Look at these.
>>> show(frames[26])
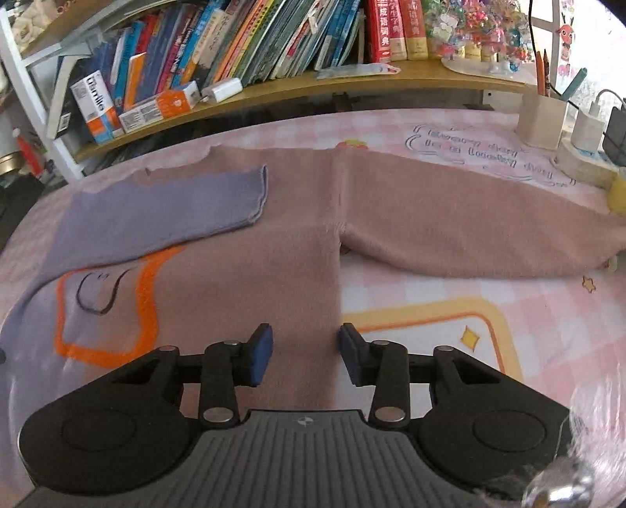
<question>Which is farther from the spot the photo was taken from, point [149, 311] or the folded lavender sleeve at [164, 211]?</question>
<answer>The folded lavender sleeve at [164, 211] is farther.</answer>
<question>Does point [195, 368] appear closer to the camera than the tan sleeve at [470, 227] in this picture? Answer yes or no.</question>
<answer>Yes</answer>
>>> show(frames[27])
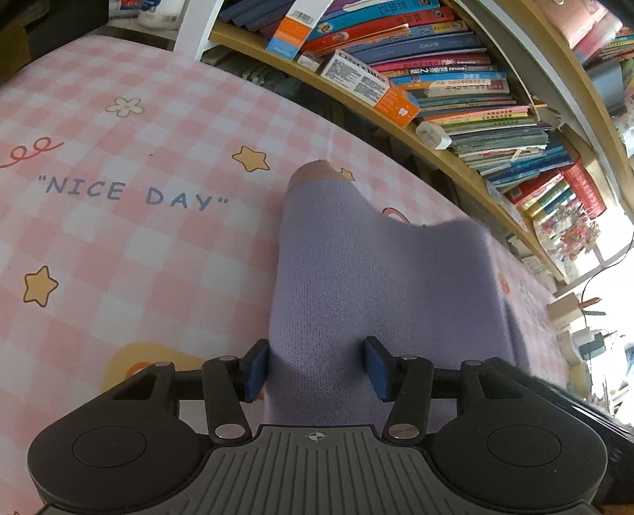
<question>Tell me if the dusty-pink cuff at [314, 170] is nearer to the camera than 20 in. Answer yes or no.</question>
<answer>Yes</answer>
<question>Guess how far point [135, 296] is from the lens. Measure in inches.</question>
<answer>5.7 in from the camera.</answer>
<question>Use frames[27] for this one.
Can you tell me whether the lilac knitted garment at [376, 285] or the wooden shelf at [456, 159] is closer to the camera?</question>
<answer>Looks like the lilac knitted garment.</answer>
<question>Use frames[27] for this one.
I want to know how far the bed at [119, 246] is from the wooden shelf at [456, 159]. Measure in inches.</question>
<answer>19.6 in</answer>
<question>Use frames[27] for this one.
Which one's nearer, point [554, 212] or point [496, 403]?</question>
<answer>It looks like point [496, 403] is nearer.</answer>
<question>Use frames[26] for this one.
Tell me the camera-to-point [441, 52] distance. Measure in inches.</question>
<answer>Its depth is about 13.0 in.</answer>
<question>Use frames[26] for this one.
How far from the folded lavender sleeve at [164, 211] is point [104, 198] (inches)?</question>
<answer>Close to 5.6 in.</answer>
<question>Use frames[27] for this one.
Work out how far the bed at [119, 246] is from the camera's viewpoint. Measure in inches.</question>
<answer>It's 6.0 in away.</answer>
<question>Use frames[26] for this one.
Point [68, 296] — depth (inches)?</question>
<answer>8.1 in, roughly.</answer>
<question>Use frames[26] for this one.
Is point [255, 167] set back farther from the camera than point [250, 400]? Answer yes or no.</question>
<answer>Yes</answer>
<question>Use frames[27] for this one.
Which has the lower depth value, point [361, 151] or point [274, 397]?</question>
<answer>The nearer one is point [274, 397].</answer>
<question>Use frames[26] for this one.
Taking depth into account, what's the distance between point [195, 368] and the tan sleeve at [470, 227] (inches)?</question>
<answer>Looks like 7.2 in.</answer>
